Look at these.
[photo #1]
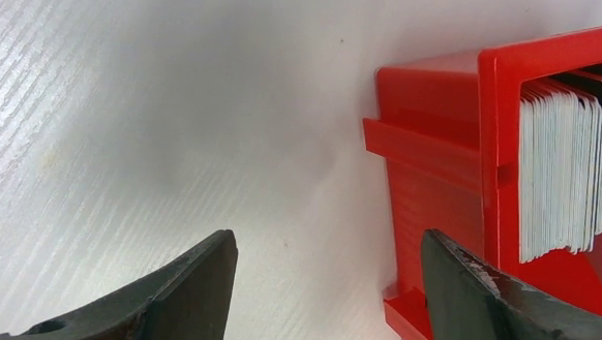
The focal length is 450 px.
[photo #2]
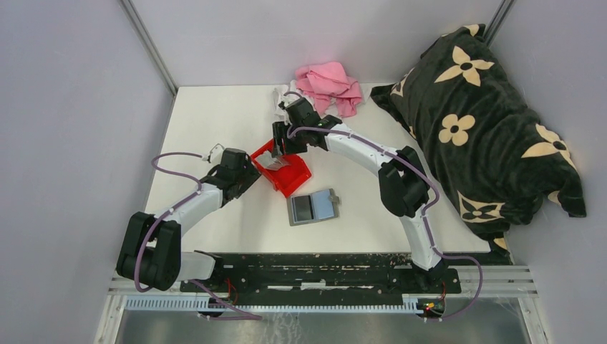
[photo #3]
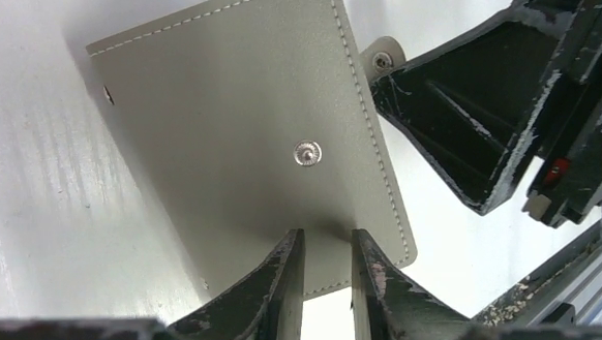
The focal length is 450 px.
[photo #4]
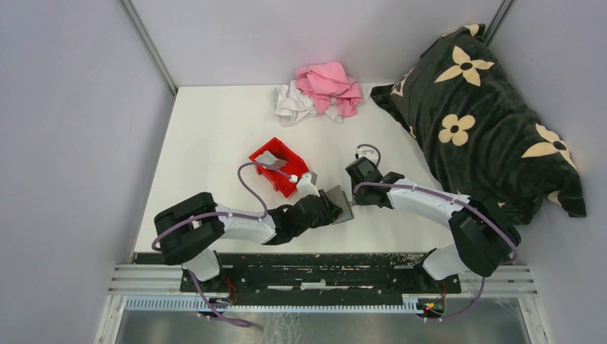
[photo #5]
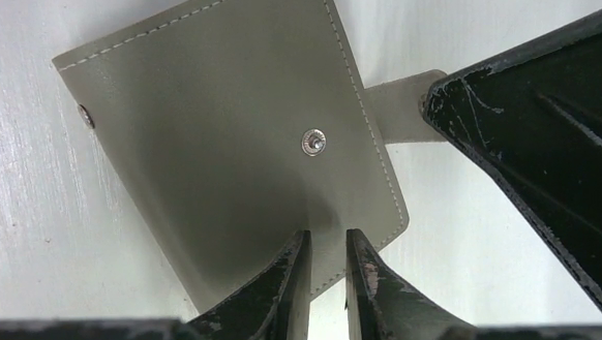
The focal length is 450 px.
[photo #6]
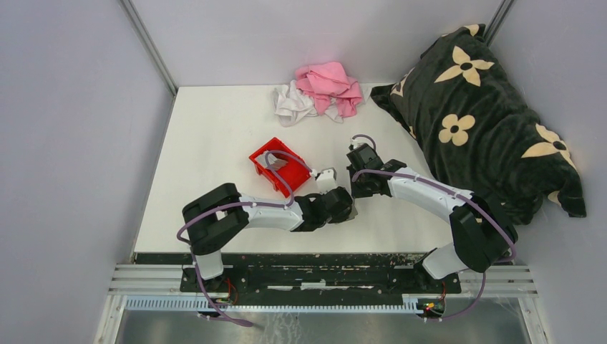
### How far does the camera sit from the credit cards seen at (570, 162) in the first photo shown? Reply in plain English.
I'd estimate 135 millimeters.

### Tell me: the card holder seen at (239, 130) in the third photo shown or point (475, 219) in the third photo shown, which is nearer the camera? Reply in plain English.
The nearer one is the card holder seen at (239, 130) in the third photo shown.

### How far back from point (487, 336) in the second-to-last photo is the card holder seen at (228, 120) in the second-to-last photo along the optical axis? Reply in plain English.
That's about 99 millimeters.

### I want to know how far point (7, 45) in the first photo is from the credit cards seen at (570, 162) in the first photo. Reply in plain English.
That's roughly 177 millimeters.

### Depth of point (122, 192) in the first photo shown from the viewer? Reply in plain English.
Somewhere near 163 millimeters.

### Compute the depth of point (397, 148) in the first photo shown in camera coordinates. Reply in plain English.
Maybe 165 millimeters.

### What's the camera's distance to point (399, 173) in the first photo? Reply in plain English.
About 186 millimeters.

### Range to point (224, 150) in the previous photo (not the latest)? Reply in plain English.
Roughly 132 millimeters.

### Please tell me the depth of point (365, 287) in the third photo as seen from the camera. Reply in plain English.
Roughly 93 millimeters from the viewpoint.

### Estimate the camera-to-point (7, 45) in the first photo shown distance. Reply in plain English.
About 142 millimeters.

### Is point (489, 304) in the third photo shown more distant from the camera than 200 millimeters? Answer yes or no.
yes

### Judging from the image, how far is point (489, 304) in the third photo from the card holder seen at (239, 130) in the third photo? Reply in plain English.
Straight line: 265 millimeters.

